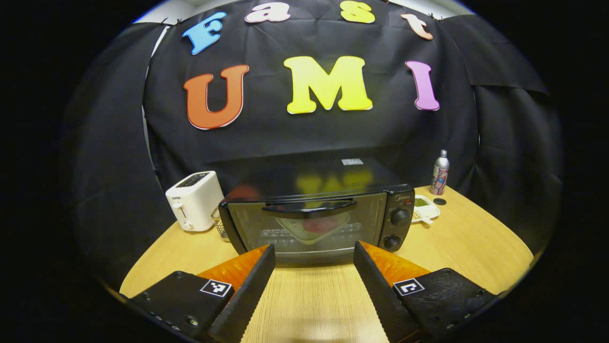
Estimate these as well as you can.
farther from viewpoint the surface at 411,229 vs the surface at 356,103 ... the surface at 356,103
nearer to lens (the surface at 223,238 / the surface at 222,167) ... the surface at 223,238
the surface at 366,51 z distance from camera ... 0.510 m
